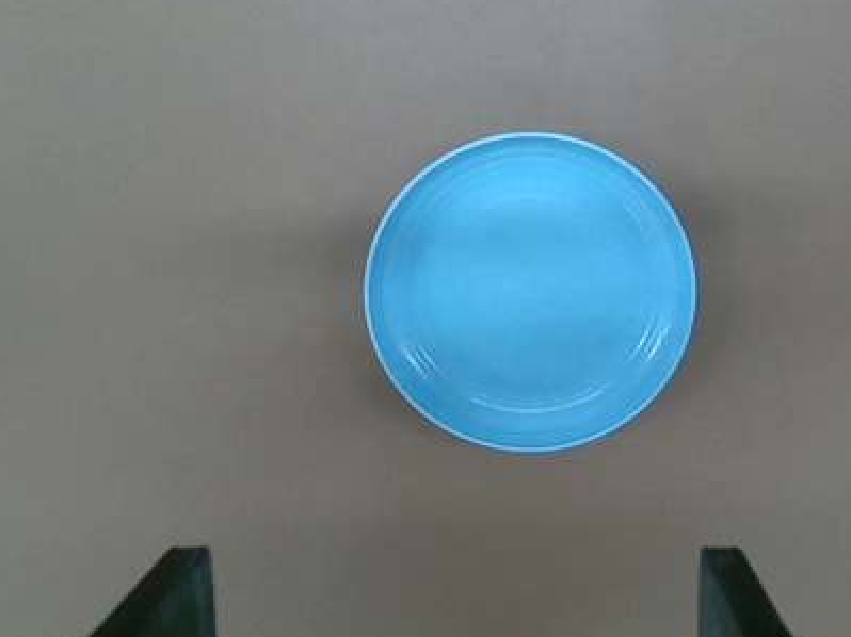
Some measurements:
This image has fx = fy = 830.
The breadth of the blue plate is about 19.6cm.
